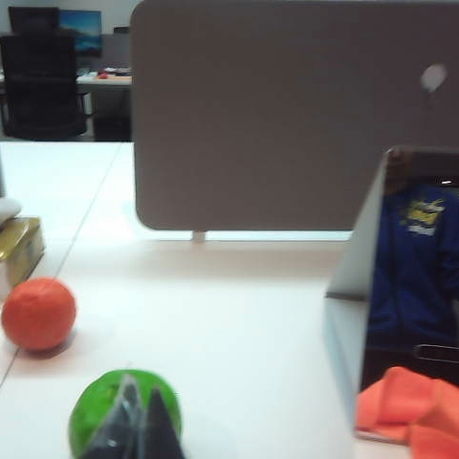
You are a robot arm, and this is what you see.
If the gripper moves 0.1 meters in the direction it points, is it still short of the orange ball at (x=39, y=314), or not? Yes.
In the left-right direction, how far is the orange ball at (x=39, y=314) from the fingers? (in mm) 129 millimeters left to line up with the orange ball at (x=39, y=314).
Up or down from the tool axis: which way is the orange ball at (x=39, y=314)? For pointing at the orange ball at (x=39, y=314), the required vertical shift in the gripper's frame is down.
